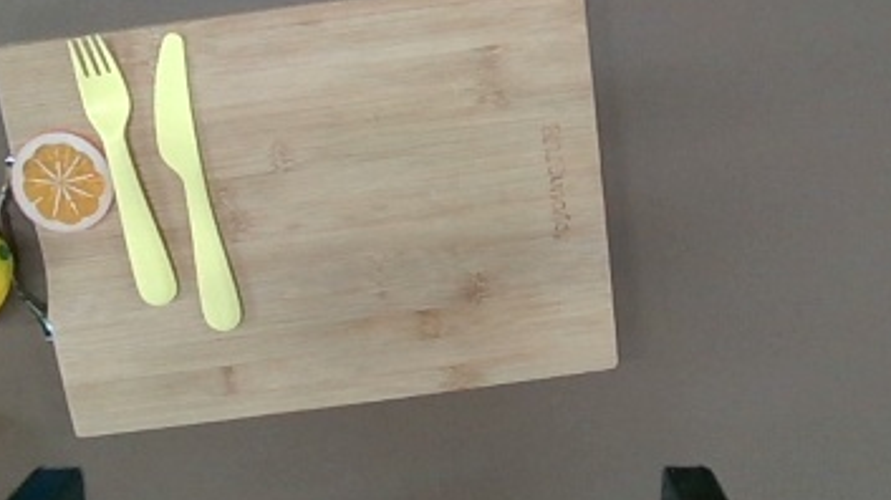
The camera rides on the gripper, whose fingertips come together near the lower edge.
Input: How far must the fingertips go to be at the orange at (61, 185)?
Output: 43.4cm
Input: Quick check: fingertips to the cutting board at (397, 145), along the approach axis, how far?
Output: 39.3cm
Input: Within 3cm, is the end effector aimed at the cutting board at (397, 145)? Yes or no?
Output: yes
